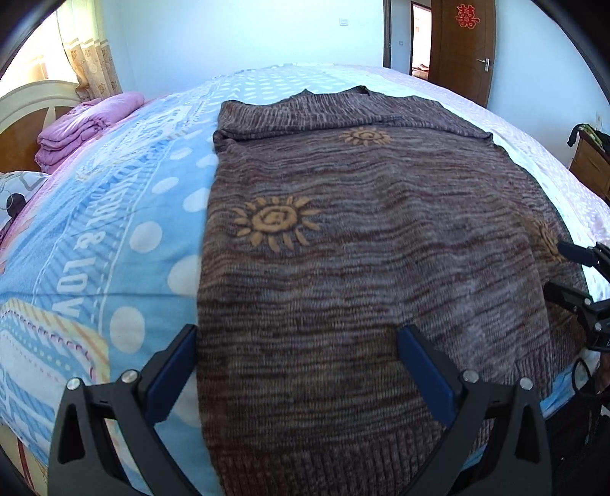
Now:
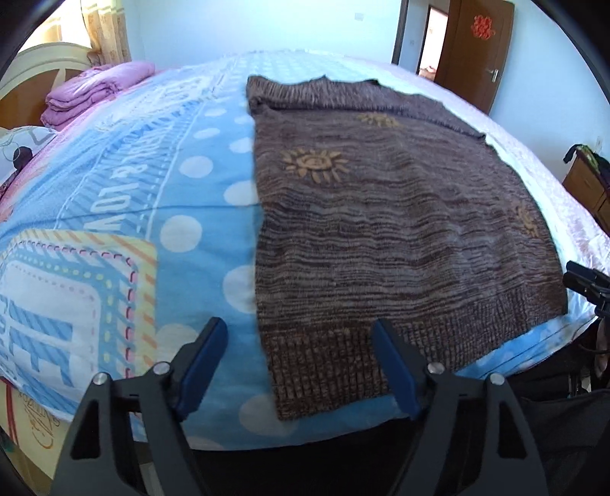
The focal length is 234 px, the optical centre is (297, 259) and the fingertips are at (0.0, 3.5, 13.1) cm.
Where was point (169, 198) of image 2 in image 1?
[117, 282]
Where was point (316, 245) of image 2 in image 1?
[269, 351]
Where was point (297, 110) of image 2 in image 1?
[268, 139]
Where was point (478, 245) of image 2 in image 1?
[496, 304]
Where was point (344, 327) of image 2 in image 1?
[302, 451]
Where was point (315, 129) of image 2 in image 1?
[285, 163]
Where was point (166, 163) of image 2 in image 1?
[121, 230]
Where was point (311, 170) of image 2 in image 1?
[267, 235]
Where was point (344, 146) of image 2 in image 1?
[318, 184]
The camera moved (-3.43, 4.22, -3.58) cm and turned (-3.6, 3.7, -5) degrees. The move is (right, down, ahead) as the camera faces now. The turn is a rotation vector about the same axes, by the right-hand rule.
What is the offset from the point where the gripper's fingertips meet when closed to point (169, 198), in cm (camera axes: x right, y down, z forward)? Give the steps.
Same point in image 1: (117, 282)
Lens distortion: too large to triangulate
Depth by eye: about 15.2 cm
Right of the camera: about -9.6 cm
Down from the camera: about -4.6 cm
Offset = (right, down, depth) - fingertips = (-9.6, -4.6, 15.2) - (0.0, 3.5, 13.1) = (-9.6, -8.1, 2.1) cm
Between the fingers? no
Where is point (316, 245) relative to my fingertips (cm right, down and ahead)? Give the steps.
Same point in image 1: (269, 351)
Lens distortion: small
With the camera's turn undone = (269, 351) rotated by (3.6, -3.7, 5) degrees = (247, 332)
Disparity in y = 332 - 245 = 87 px
Pixels from centre = 332 - 259 = 73 px
Depth = (focal length * move down - pixels from centre * move ahead) / disparity = (234 * 4.22 - 73 * (-3.58)) / 87 = (987.48 - (-261.34)) / 87 = 1248.82 / 87 = 14.4 cm
Right of the camera = (x - centre x) * depth / focal length = (316 - 297) * 14.4 / 234 = 1.2 cm
Down from the camera = (y - centre y) * depth / focal length = (245 - 259) * 14.4 / 234 = -0.9 cm
Offset = (right, down, depth) - fingertips = (1.2, -0.9, 14.4) - (0.0, 3.5, 13.1) = (1.2, -4.4, 1.3) cm
Between the fingers? no
